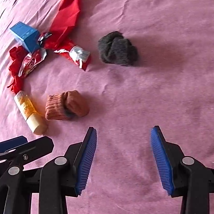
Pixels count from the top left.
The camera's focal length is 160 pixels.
**Question:** How far apart are the orange-and-cream plastic bottle at pixel (29, 111) and the balled dark grey sock at pixel (118, 48) in real space, point to point?
**Answer:** 22.8 centimeters

**Question:** width check, the balled dark grey sock at pixel (118, 48) vs 3 centimeters: is it wider
Write 1 for yes and 0 for no.
**Answer:** 1

**Question:** Which has the lower depth value, the larger red cloth at pixel (69, 11) or the orange-and-cream plastic bottle at pixel (29, 111)?
**Answer:** The orange-and-cream plastic bottle

**Question:** Which is closest to the camera between the balled dark grey sock at pixel (118, 48) and the blue cardboard carton at pixel (25, 35)?
**Answer:** The balled dark grey sock

